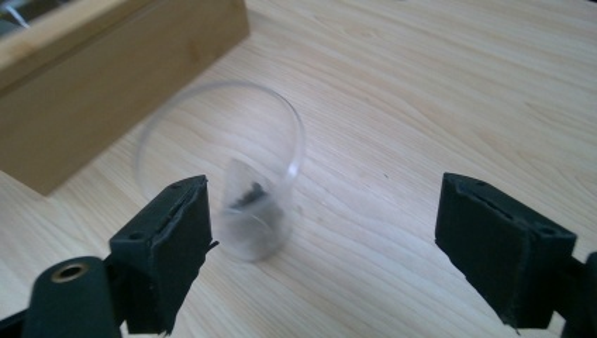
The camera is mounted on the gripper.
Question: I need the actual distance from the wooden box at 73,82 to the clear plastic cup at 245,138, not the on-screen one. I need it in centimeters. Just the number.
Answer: 11.9

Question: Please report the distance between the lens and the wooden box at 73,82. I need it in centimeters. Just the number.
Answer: 19.7

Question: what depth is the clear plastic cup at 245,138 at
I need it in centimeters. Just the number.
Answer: 24.4

